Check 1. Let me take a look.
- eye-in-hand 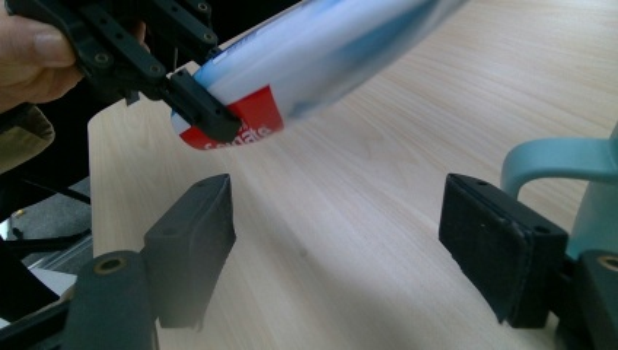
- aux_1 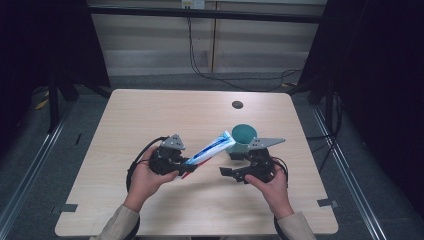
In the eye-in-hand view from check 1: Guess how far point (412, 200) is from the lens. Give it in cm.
~22.3 centimeters

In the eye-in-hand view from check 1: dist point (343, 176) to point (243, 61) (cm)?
~13.7 centimeters

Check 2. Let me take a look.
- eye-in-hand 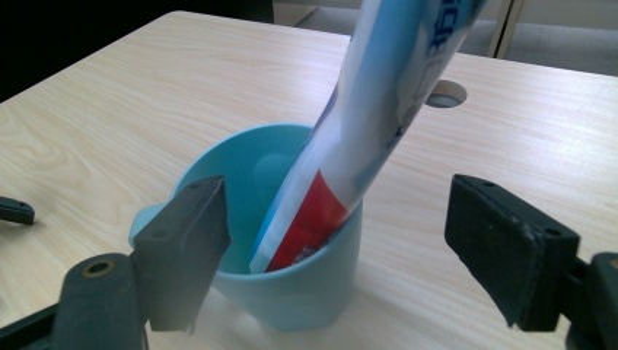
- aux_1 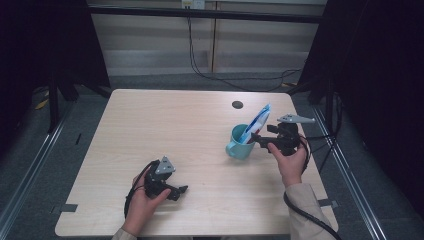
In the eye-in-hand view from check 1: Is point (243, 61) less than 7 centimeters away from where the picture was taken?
no

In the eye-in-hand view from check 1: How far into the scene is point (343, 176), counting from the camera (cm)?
~25.6 centimeters

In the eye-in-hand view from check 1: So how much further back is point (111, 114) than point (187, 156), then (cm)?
~12.8 centimeters

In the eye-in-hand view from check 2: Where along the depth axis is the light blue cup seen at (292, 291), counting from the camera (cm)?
~12.6 centimeters

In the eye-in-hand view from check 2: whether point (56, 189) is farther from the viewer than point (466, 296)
yes

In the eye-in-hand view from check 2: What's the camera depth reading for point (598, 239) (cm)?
~20.6 centimeters

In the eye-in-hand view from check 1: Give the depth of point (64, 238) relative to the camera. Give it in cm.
~132.0 centimeters

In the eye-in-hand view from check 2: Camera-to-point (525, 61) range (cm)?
~137.1 centimeters

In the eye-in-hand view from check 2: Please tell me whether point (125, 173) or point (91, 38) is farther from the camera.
point (91, 38)

